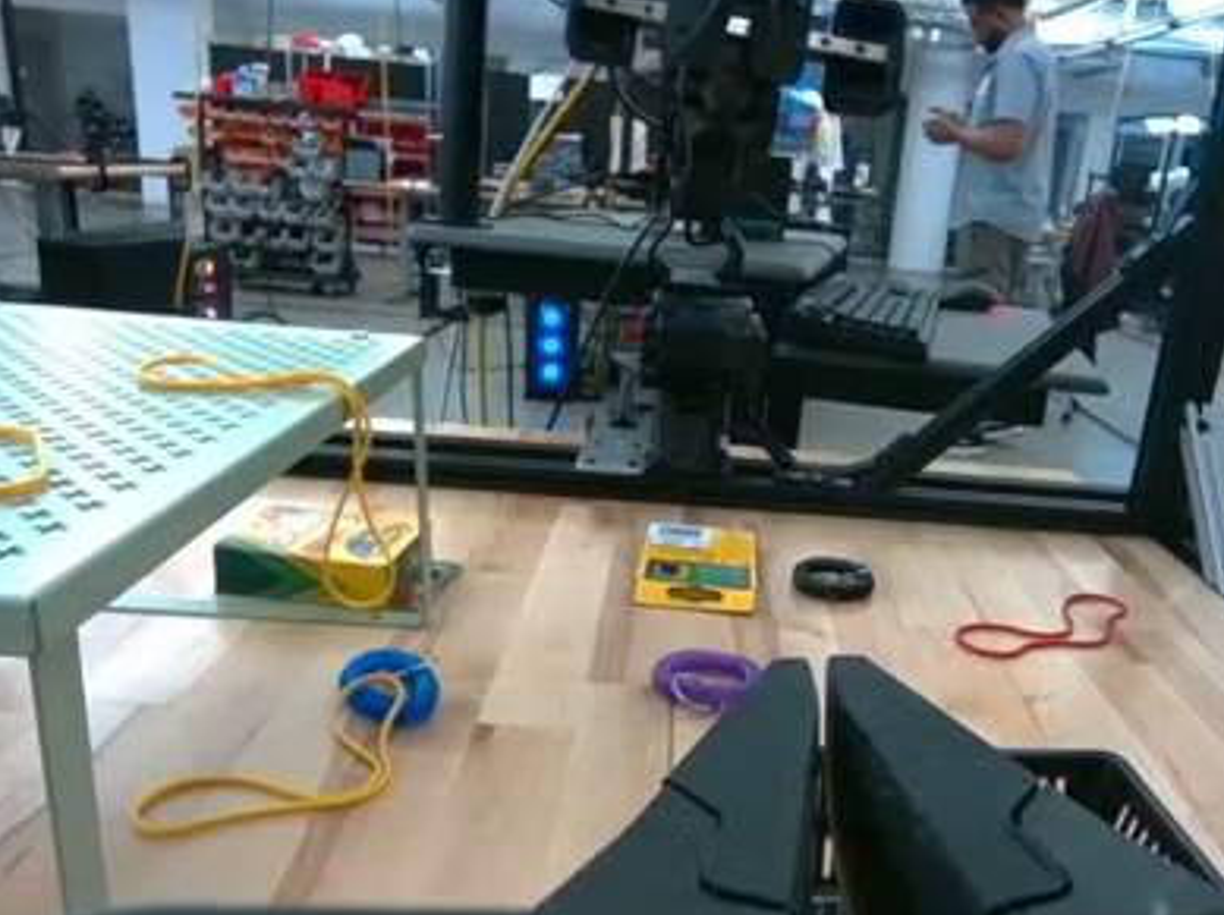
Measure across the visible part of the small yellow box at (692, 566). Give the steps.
True size ≈ 7.3 cm
Edges: (641, 562), (757, 573)
Size in the image = √((757 - 641)² + (573 - 562)²) = 117 px
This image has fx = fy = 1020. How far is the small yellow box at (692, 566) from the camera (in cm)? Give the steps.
Distance = focal length · true size / size in the image = 1020 · 7.3 / 117 = 63.6 cm
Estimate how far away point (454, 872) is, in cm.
36.3
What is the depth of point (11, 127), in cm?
394.9
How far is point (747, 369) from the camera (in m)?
0.737
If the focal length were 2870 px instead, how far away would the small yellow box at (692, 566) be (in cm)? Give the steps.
Distance = focal length · true size / size in the image = 2870 · 7.3 / 117 = 179.1 cm
